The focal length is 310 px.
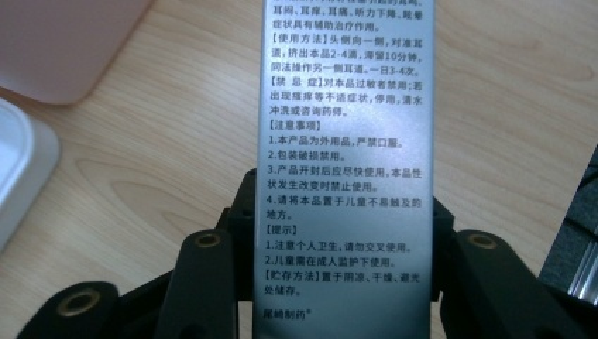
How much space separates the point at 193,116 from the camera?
0.203 meters

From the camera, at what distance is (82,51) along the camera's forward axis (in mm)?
184

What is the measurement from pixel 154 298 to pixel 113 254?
6.03 inches

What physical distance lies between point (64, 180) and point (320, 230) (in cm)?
20.1

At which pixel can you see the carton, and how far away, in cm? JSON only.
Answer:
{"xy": [346, 141], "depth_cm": 7.2}

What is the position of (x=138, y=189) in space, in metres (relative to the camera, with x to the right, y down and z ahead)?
(-0.103, 0.013, 0.197)

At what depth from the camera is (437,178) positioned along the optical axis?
0.199 metres

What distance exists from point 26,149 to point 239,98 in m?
0.124

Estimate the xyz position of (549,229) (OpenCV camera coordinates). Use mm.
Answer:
(161, 39, 196)

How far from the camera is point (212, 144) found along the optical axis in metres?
0.201

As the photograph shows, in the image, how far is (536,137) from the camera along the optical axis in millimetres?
203

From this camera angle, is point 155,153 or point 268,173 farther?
point 155,153

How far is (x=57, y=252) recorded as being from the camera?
0.630ft

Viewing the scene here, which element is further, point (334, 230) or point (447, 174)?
point (447, 174)

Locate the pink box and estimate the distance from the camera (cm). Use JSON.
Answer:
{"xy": [62, 43], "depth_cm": 17.0}

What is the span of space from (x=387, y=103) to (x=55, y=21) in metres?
0.185

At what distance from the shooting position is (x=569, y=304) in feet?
0.198

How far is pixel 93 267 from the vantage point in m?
0.191
